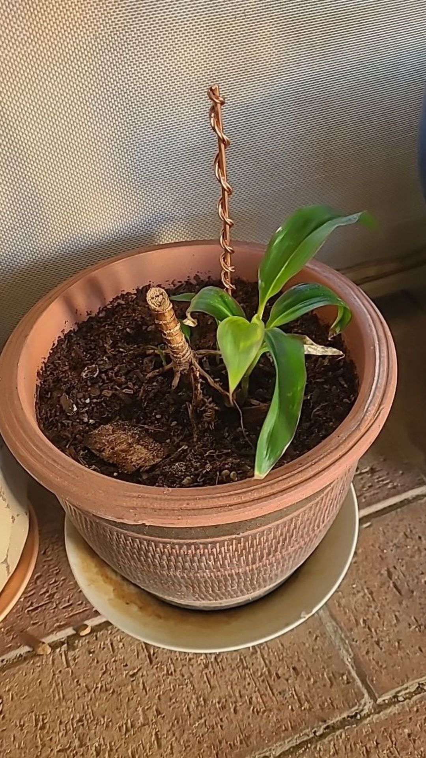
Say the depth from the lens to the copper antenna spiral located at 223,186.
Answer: 34.7 inches.
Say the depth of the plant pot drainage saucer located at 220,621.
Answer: 44.2 inches.
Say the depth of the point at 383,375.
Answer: 37.6 inches.
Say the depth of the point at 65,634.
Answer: 45.3 inches.
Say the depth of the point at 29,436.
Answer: 37.0 inches.
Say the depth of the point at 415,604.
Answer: 45.1 inches.
